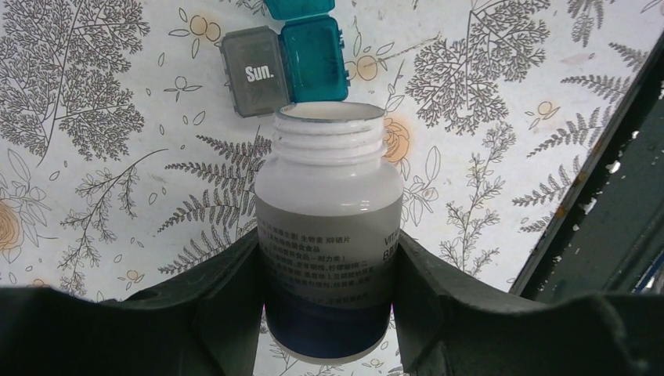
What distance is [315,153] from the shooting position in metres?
0.09

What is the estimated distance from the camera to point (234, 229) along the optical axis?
212 millimetres

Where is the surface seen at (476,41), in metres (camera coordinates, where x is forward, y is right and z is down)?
(0.177, 0.076, -0.079)

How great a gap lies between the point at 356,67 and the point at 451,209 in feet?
0.33

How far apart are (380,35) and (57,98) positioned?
0.18 metres

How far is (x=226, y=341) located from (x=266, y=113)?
0.11 m

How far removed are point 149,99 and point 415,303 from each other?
177 millimetres

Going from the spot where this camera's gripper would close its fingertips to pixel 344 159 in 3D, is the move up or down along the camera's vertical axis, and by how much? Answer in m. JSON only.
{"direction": "up", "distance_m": 0.028}

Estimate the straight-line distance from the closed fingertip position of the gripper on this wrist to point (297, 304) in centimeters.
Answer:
4.6

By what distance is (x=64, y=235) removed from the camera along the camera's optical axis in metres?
0.21

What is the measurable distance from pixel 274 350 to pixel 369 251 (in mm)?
179

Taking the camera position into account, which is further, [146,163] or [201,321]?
[146,163]

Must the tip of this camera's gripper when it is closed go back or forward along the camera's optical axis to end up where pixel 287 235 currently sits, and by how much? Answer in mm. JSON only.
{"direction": "back", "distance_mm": 51}

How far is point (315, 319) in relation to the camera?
0.357 ft

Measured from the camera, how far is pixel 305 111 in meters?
0.10

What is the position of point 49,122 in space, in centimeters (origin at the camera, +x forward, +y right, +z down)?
(19.2, -16.4, -4.0)

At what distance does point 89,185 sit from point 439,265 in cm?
21.0

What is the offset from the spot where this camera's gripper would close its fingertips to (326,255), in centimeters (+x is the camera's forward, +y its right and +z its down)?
(-5.1, 0.0, 0.0)

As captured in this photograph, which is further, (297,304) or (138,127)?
(138,127)

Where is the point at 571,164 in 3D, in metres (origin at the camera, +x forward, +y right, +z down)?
(0.197, 0.141, -0.016)

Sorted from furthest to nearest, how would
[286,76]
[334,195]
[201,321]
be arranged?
[286,76] > [334,195] > [201,321]

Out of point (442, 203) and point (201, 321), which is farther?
point (442, 203)

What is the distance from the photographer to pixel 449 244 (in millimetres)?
214

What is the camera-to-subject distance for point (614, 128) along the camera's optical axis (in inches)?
7.48

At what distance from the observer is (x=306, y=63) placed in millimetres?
163

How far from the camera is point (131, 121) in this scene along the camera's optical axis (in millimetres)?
191

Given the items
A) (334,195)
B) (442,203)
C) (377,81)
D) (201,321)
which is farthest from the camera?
(442,203)
